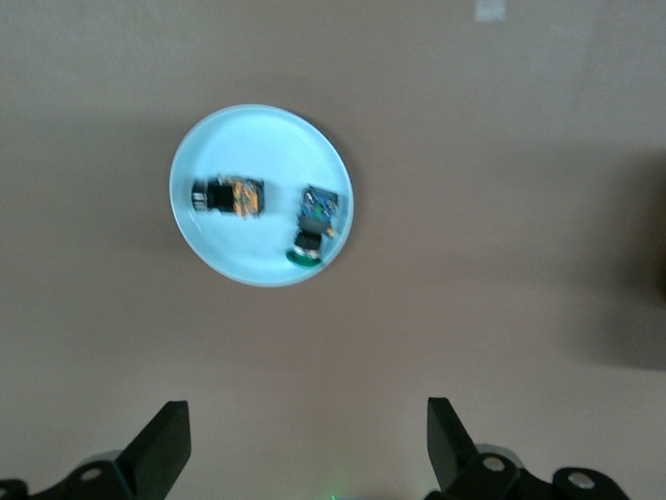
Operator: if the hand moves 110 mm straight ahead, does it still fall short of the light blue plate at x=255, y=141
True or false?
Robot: True.
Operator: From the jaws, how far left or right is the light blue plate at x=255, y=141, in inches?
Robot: 2.7 in to the left.
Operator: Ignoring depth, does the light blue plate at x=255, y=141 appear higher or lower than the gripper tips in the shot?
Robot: Higher.
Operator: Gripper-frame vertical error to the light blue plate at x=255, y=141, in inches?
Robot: 6.0 in up.
